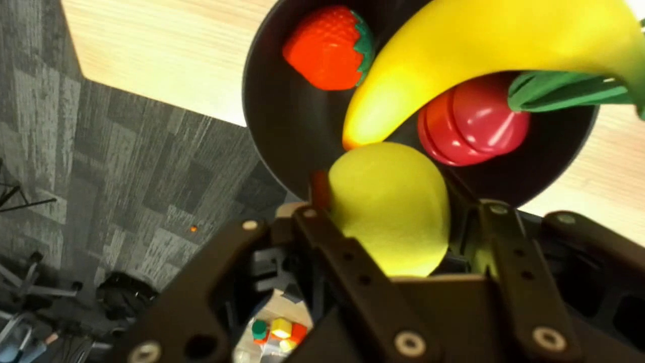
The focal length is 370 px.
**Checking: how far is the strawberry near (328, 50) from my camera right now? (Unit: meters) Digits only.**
0.192

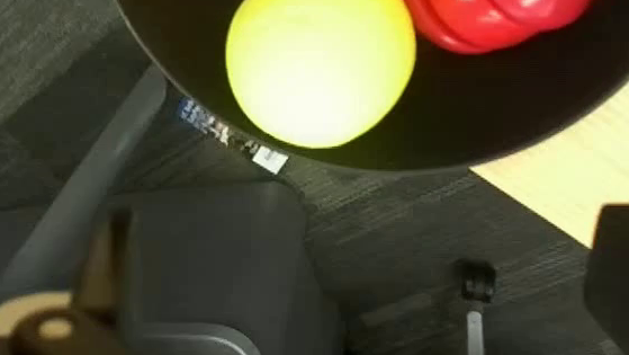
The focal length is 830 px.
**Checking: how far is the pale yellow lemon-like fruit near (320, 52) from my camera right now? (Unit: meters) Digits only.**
0.264

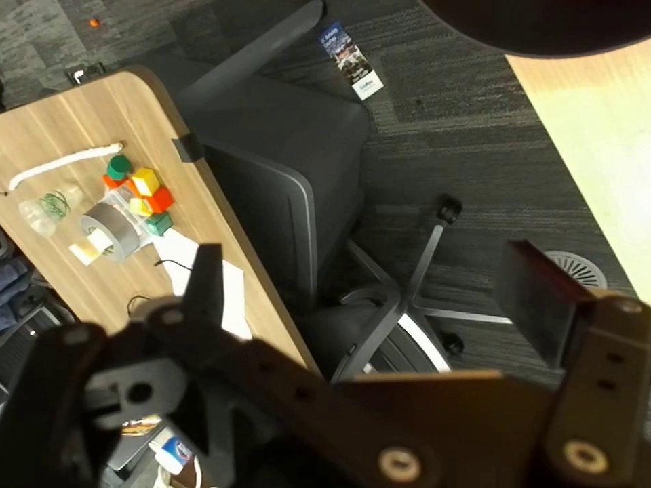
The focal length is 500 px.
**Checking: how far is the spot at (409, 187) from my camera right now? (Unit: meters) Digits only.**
1.421

